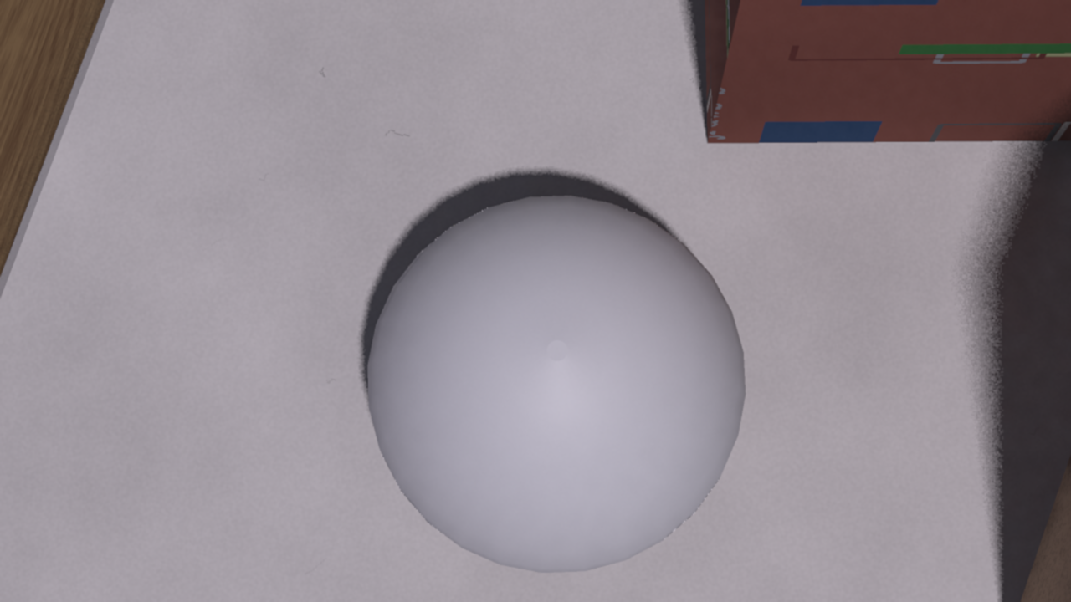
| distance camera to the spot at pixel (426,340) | 19.0 inches |
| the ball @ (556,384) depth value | 18.6 inches |
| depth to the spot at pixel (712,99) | 20.9 inches |
